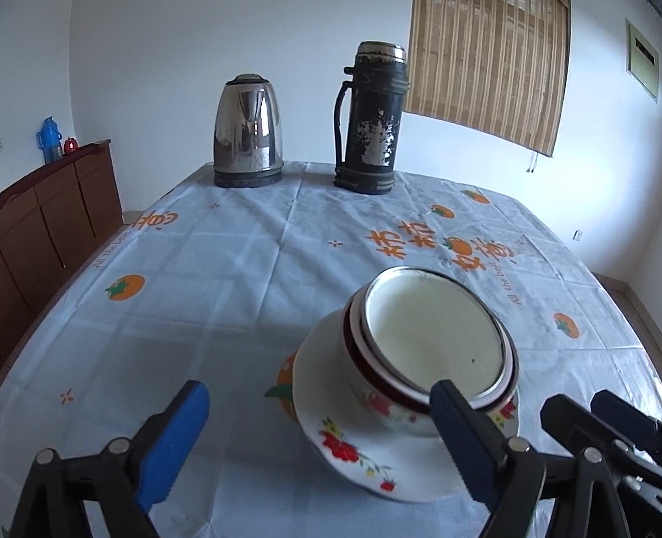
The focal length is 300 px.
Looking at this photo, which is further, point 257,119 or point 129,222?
point 129,222

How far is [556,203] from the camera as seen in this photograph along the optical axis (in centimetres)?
182.9

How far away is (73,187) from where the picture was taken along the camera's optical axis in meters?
1.423

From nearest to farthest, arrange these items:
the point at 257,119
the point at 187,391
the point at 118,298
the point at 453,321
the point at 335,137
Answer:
the point at 187,391 → the point at 453,321 → the point at 118,298 → the point at 257,119 → the point at 335,137

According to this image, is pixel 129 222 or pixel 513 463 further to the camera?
pixel 129 222

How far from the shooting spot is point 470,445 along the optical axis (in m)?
0.072

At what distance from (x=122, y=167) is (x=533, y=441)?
2677mm

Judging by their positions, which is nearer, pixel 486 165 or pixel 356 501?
pixel 356 501

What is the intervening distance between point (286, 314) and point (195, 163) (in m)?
1.985

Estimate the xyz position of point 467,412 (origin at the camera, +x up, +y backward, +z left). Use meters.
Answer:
(-0.046, -0.082, -0.046)

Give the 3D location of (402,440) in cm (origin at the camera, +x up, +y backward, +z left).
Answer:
(-12.0, -18.2, -5.3)

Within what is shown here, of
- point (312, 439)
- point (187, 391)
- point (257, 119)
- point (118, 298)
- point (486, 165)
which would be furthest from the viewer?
point (486, 165)

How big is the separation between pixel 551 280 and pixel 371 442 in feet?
1.499

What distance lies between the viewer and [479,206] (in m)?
0.669

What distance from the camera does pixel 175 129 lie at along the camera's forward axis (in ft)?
5.614

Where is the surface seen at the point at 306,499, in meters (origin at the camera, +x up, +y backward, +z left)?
(-0.152, -0.153, 0.015)

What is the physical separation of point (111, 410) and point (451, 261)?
45.8 cm

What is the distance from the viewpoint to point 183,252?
1.246ft

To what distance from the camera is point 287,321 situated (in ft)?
0.957

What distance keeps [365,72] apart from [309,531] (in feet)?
2.142

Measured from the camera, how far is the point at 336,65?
148.5 centimetres

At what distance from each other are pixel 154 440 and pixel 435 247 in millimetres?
452

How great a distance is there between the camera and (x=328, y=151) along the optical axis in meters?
1.810
